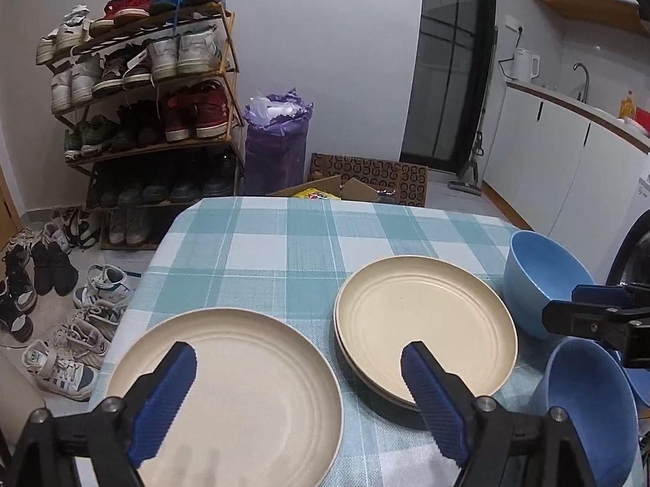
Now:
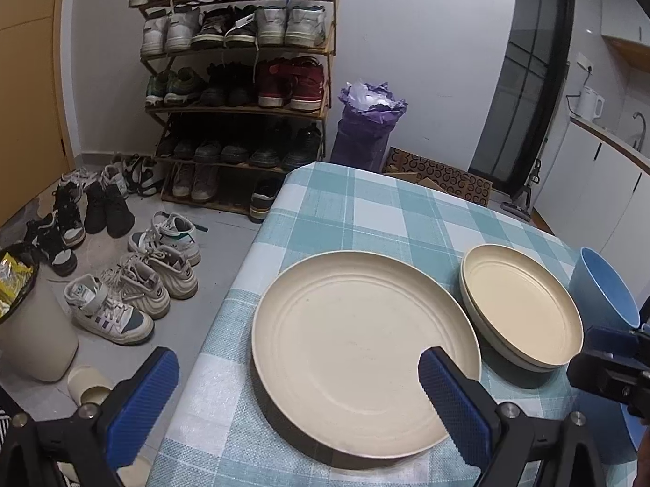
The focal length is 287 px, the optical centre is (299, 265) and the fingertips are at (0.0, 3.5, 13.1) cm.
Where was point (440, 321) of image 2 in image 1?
[305, 371]
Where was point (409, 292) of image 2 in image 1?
[270, 342]
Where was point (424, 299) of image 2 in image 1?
[287, 348]
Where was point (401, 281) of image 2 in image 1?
[260, 332]
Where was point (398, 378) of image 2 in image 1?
[262, 438]
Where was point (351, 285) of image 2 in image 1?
[207, 344]
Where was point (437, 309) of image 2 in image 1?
[301, 357]
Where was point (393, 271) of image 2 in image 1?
[251, 322]
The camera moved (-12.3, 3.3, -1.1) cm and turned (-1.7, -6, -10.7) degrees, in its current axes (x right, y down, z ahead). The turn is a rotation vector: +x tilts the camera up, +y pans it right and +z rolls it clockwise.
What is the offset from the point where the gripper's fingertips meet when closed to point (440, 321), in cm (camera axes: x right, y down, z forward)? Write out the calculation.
Match in image 1: (305, 371)
Lens distortion: too large to triangulate
Depth by eye ≈ 25.0 cm
Right of the camera ≈ 13.7 cm
Down from the camera ≈ 5.5 cm
From the fingertips = (right, down, depth) − fingertips = (13.7, 5.5, 25.0) − (0.0, 3.5, 13.1) = (13.7, 2.0, 11.9) cm
Is that point where the fingertips would close? no
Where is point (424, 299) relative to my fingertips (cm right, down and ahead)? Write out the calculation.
Match in image 1: (287, 348)
Lens distortion: too large to triangulate
Depth by eye ≈ 26.7 cm
Right of the camera ≈ 12.6 cm
Down from the camera ≈ 3.4 cm
From the fingertips = (right, down, depth) − fingertips = (12.6, 3.4, 26.7) − (0.0, 3.5, 13.1) = (12.6, -0.1, 13.6) cm
Is that point where the fingertips would close? no
